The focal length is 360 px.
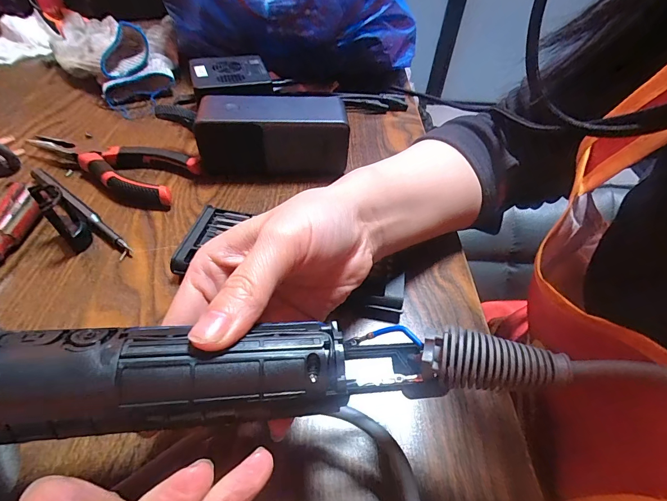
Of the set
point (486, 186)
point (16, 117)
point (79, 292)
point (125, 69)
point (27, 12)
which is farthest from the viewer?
point (27, 12)

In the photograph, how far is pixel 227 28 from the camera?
400mm

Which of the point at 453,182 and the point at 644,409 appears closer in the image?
the point at 644,409

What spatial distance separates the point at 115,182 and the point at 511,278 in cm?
51.7

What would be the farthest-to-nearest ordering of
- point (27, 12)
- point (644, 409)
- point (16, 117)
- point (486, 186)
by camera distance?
1. point (27, 12)
2. point (16, 117)
3. point (486, 186)
4. point (644, 409)

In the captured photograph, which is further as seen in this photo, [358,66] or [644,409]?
[358,66]

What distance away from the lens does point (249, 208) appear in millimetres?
301

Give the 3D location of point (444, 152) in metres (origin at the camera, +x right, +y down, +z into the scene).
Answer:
(0.080, -0.070, 0.258)

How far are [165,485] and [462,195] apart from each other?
227mm

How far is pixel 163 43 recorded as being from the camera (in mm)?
469

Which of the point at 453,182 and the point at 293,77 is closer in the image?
the point at 453,182

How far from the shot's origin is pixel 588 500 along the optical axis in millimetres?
172

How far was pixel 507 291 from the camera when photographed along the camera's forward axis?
54.0 centimetres

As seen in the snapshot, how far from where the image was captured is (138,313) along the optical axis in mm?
226

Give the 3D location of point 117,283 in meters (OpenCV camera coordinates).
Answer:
(-0.146, 0.022, 0.242)

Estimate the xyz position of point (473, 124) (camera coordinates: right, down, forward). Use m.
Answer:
(0.109, -0.098, 0.279)

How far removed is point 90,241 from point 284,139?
16.8cm

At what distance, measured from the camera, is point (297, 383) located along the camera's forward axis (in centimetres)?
12.6

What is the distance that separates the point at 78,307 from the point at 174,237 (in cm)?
7.6

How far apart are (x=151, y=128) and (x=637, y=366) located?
0.413m

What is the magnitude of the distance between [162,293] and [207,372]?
0.454ft

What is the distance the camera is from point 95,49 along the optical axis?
16.39 inches

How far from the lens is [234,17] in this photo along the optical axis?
0.393m
